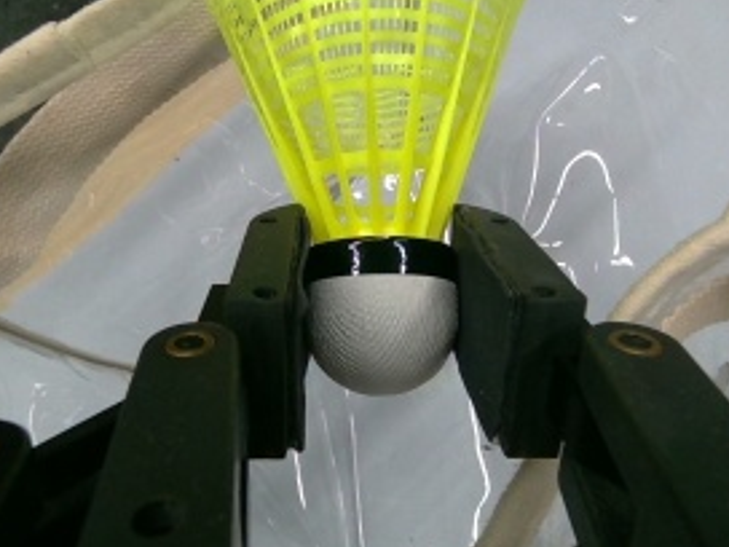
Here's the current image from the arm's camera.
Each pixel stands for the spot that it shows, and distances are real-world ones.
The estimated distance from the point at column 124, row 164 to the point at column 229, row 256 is 3.8 inches.
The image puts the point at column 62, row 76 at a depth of 4.6 inches.
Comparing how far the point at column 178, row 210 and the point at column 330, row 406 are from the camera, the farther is the point at column 178, row 210.
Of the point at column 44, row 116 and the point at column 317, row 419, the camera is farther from the point at column 317, row 419.
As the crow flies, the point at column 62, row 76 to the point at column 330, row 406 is 8.2 inches.
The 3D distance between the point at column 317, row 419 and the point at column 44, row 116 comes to 7.4 inches.
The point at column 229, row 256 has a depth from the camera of 12.6 inches.
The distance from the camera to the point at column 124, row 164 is 13.8 inches.
